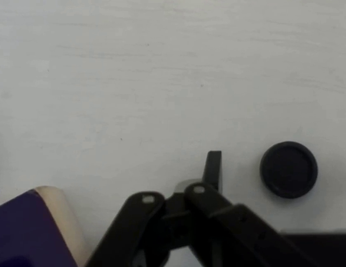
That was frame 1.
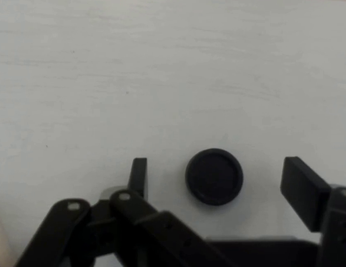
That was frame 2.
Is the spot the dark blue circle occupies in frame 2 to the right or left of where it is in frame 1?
Left

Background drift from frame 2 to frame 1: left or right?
Right

